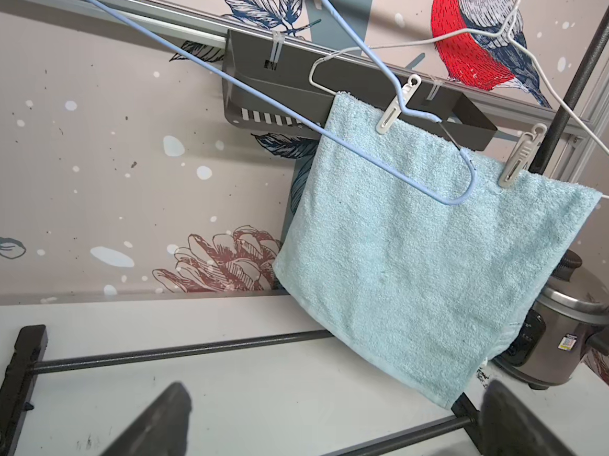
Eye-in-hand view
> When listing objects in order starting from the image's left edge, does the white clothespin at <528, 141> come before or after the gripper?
after
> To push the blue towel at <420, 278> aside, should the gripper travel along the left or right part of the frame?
right
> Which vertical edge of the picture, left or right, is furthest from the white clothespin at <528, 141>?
left
